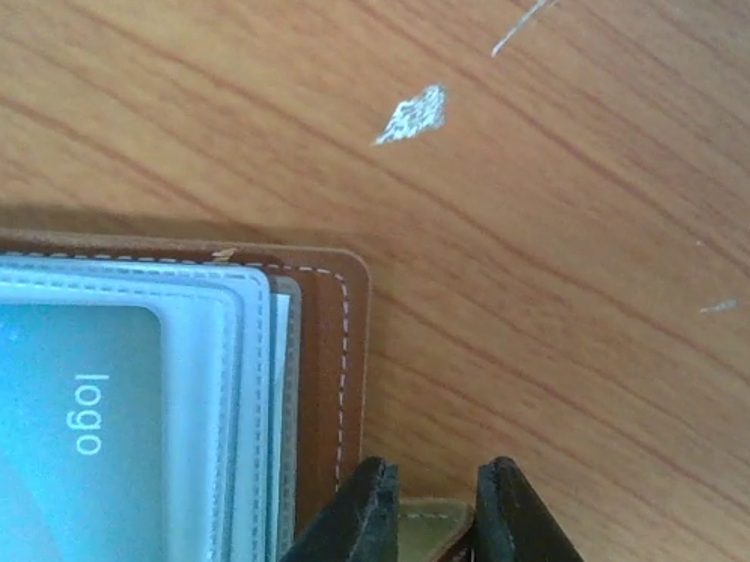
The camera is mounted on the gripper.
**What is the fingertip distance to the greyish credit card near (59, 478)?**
5.7cm.

